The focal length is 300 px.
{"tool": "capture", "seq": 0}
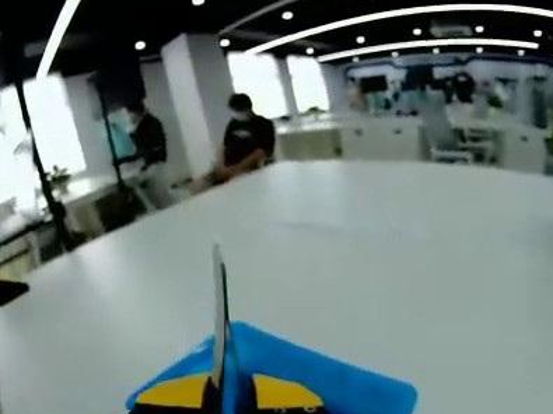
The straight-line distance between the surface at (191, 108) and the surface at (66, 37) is 6.6 feet.
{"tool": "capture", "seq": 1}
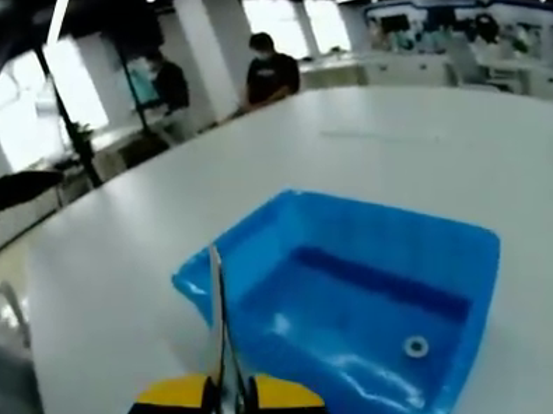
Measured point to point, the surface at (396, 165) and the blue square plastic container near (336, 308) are 0.8 feet apart.
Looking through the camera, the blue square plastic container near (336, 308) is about 0.6 feet away.
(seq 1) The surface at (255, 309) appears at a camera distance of 0.7 feet.
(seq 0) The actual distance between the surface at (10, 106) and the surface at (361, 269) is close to 14.2 feet.
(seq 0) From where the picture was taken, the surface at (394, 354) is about 0.8 feet away.
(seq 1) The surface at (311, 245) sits 0.8 feet from the camera.
